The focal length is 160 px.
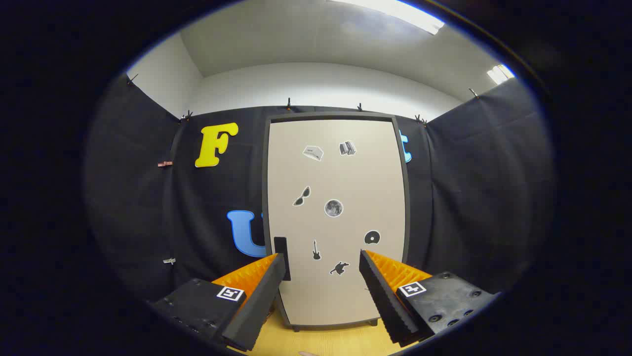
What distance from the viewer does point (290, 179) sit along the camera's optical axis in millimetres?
367

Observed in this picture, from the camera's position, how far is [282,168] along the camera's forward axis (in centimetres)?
37.0

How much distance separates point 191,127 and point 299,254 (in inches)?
47.63

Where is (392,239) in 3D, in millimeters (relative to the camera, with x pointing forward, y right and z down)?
(344, 176, 153)

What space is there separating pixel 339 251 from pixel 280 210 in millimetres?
176

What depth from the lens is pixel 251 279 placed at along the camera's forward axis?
0.301ft

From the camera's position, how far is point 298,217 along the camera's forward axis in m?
0.357

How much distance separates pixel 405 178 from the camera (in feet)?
1.193

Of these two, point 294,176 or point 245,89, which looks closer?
point 294,176

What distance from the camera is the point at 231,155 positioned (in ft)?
2.696

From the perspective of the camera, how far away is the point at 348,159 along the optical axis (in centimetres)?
37.2

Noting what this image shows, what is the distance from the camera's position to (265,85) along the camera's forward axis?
98.9cm

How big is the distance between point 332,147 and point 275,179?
160mm

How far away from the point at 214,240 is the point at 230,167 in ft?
1.605

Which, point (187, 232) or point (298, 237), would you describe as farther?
point (187, 232)

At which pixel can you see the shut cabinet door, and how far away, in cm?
(340,198), 36.2 cm

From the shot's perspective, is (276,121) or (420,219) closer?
(276,121)

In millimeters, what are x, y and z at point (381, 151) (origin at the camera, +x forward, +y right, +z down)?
(374, 152, -94)
